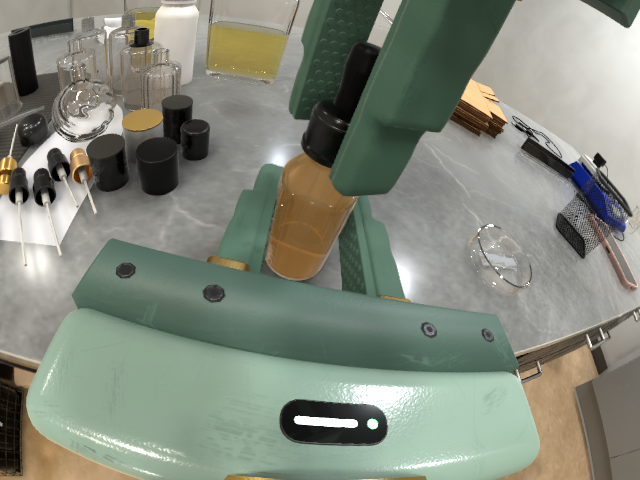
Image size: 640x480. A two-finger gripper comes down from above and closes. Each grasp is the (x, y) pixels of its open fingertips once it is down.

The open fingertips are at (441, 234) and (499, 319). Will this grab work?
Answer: No

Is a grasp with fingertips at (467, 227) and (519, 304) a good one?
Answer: Yes

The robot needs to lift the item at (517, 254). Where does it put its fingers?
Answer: [[464, 225], [526, 303]]

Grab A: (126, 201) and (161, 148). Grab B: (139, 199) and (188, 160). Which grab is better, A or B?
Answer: B

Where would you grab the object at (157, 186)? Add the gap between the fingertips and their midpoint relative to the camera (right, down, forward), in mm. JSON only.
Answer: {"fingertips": [[139, 196], [185, 161]], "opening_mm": 42, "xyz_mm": [-96, -38, 164]}

